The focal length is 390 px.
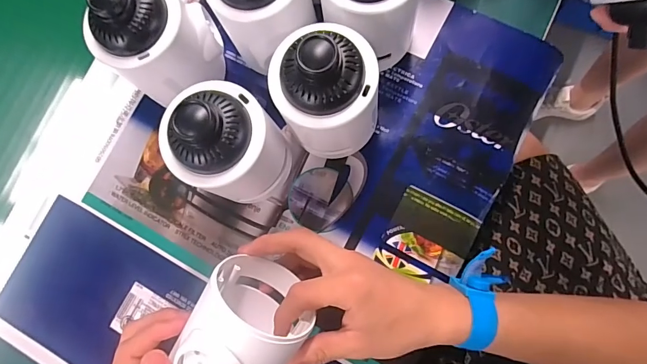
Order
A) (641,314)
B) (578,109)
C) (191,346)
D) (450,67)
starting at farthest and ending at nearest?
1. (578,109)
2. (450,67)
3. (641,314)
4. (191,346)

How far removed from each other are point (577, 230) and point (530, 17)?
0.217 meters

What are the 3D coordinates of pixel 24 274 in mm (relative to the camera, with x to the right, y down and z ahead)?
(-281, 87, 370)

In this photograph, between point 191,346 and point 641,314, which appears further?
point 641,314

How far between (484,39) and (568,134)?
86.5 centimetres

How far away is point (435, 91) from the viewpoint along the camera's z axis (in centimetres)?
34.6

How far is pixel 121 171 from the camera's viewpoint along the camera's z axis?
0.370 m

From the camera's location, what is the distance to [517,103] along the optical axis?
0.341m

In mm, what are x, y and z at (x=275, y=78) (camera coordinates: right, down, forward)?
(-32, -69, 263)

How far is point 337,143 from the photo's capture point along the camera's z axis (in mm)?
325

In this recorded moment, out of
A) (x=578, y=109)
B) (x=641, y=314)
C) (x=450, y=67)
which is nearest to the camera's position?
(x=641, y=314)

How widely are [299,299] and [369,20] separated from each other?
0.198m

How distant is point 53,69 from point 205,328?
62.0cm

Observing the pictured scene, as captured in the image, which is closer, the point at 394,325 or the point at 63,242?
the point at 394,325

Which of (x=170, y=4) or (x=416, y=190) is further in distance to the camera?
(x=416, y=190)

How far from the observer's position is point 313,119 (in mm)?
260

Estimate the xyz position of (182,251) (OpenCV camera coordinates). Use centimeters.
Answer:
(-12.6, 6.2, 35.2)

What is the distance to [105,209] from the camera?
36.7 centimetres

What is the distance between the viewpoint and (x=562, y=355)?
28.7cm

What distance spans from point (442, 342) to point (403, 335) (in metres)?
0.029

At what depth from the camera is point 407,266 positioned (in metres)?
0.331

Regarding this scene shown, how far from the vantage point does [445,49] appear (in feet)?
1.145

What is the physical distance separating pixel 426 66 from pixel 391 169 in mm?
97
